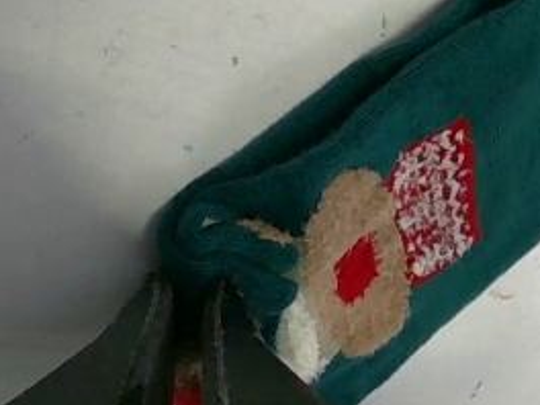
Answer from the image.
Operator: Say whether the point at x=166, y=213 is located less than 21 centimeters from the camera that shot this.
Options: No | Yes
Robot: Yes
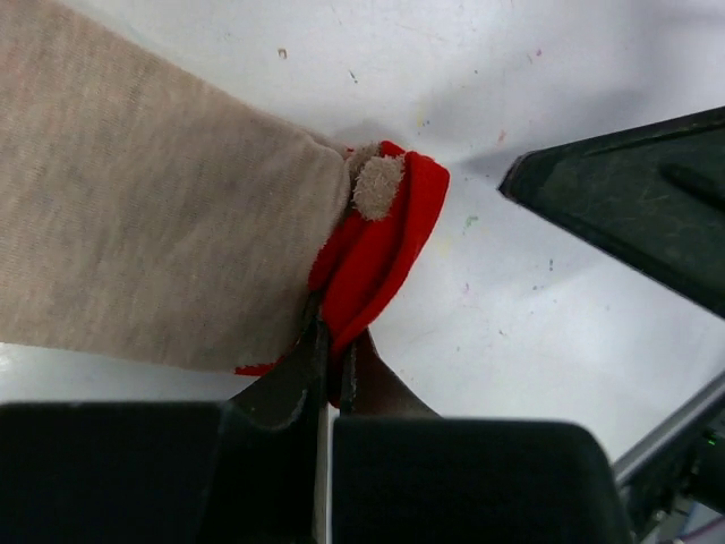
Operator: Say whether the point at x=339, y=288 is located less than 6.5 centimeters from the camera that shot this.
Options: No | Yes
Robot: No
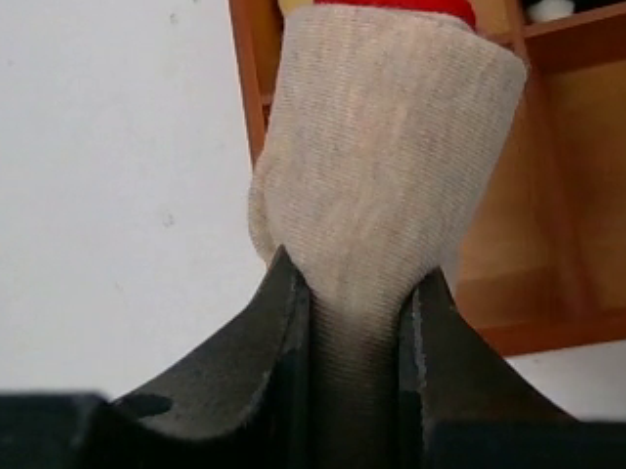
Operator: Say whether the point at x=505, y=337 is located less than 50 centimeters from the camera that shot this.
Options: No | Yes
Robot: Yes
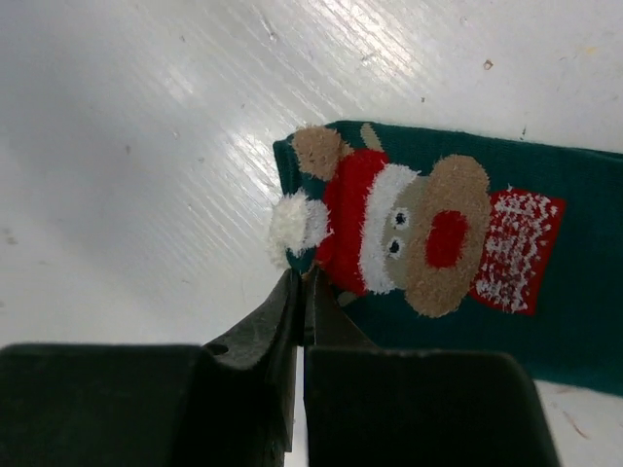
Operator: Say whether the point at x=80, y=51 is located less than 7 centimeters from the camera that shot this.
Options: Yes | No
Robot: No
